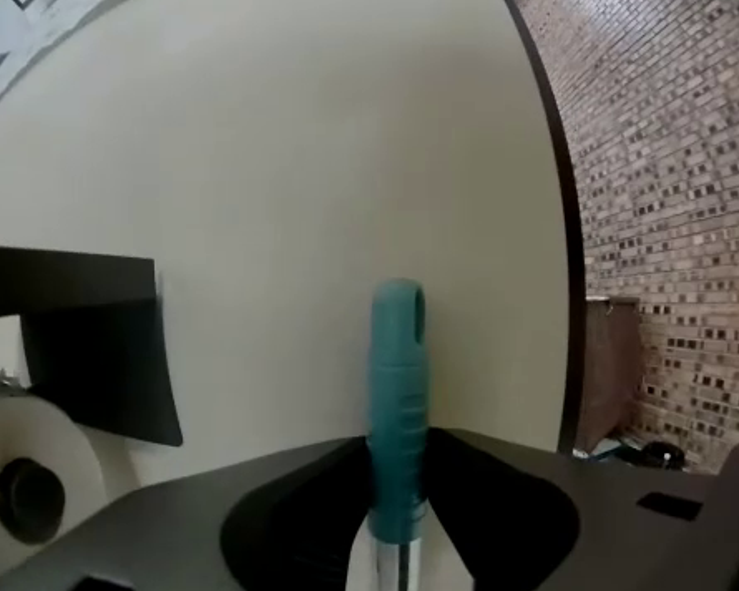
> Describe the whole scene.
A gripper holds a teal handle with a hole near its end and a metallic shaft below, in front of a plain cream surface with a dark edge. A black angular object and a pale round object with a dark center are at the left. On the right, beyond the dark edge, is a surface with a pattern of small brick-like tiles.
> How far away from the viewer does the cream panel at 283,130 sit? A rough figure will do.
around 0.11 m
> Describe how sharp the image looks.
Slightly soft and blurry.
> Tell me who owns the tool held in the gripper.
I can't tell who owns it from the photo.
